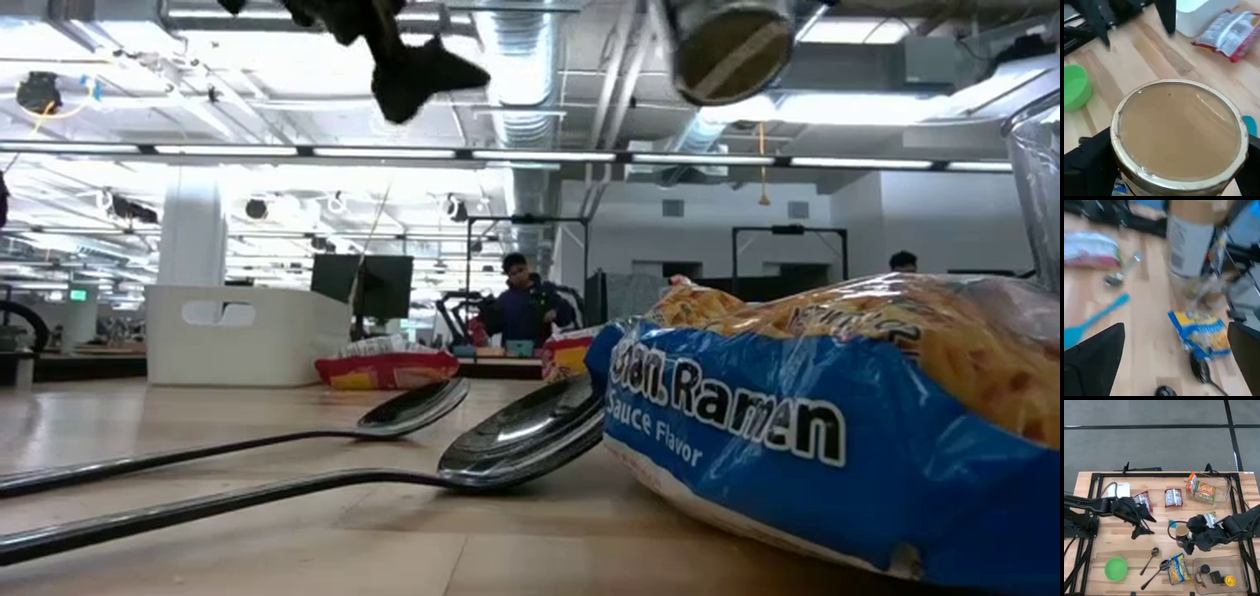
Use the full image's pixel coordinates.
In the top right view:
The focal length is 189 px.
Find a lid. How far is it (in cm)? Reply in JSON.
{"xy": [1177, 132], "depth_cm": 8.1}
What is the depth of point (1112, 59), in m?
0.51
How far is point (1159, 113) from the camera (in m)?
0.09
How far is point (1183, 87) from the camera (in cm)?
9.7
